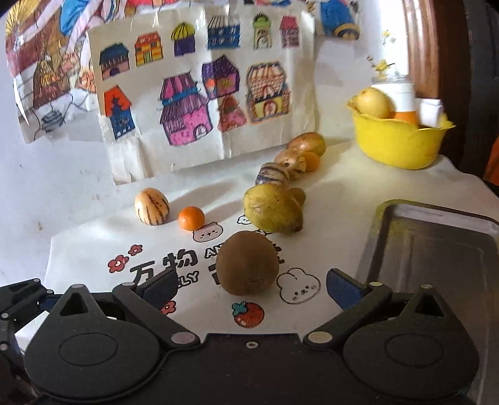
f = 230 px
Would you be wrong to say the yellow bowl located at (394, 142) is in neither the centre nor the left of the picture?
(A) yes
(B) no
(B) no

Turned upside down by a half turn, would the image show the pale fruit located at (373, 102) in its left half?
(A) yes
(B) no
(A) yes

A speaker who always confuses left and right asks for 'the right one' of the pale fruit located at (373, 102) and the kiwi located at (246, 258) in this picture. Which do they actually want, the kiwi or the pale fruit located at (373, 102)?
(A) the pale fruit
(B) the kiwi
(B) the kiwi

If the camera's view of one object were obstructed by the other after lining them up, which would be doing the obstructing, the kiwi or the pale fruit located at (373, 102)?
(A) the pale fruit
(B) the kiwi
(B) the kiwi

First claim: the pale fruit located at (373, 102) is closer to the camera than the kiwi. Second claim: the kiwi is closer to the camera than the pale fruit located at (373, 102). Which should be rejected, the second claim or the first claim?
(A) the first claim
(B) the second claim
(A) the first claim

